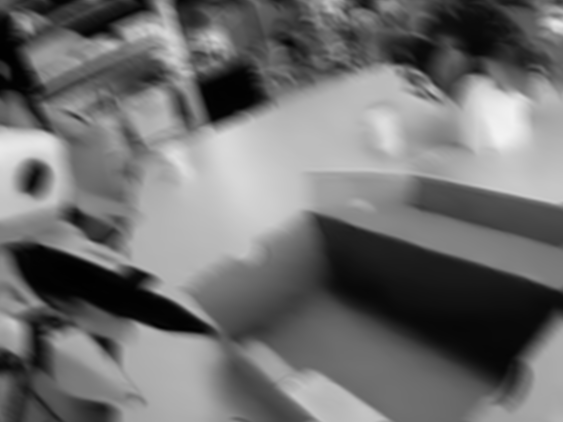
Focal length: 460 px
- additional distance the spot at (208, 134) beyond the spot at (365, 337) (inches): 49.5
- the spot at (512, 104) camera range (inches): 25.6
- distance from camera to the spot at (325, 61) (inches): 229.9
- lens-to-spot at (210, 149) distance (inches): 54.3
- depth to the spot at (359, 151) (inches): 34.9
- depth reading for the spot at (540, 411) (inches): 8.5
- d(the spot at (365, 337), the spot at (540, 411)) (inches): 7.6
